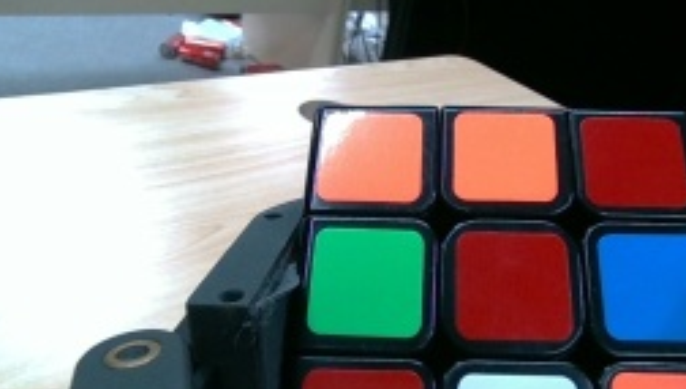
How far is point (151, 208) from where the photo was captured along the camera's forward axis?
333 mm

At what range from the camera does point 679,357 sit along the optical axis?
7.8 cm

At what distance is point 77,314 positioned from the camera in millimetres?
262

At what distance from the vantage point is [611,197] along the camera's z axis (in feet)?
0.298

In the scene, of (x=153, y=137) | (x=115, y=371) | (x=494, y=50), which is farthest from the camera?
(x=494, y=50)

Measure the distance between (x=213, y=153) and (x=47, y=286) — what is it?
14.4 centimetres

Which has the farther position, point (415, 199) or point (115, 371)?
point (415, 199)

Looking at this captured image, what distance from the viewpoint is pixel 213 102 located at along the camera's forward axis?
0.460 m

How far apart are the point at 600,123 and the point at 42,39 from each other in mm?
2251

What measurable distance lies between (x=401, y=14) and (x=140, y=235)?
129.1cm

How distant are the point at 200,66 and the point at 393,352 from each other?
216.5cm

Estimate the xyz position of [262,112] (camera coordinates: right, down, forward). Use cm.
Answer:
(-5.8, -6.0, 45.8)

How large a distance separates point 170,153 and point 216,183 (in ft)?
0.137

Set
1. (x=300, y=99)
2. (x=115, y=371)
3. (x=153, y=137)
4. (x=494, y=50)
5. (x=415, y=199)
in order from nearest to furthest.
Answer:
(x=115, y=371)
(x=415, y=199)
(x=153, y=137)
(x=300, y=99)
(x=494, y=50)

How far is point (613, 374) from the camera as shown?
0.078 m

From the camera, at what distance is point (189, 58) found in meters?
2.160

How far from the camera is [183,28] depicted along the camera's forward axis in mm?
2306

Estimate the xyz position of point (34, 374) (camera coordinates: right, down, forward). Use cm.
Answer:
(-11.3, 6.7, 23.3)

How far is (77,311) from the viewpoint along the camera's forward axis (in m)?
0.263

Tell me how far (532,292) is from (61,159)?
0.335 m

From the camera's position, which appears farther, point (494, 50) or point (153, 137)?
point (494, 50)

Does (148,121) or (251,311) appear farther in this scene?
(148,121)

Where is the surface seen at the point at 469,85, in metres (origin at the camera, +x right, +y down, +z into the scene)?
(0.129, -0.110, 0.591)
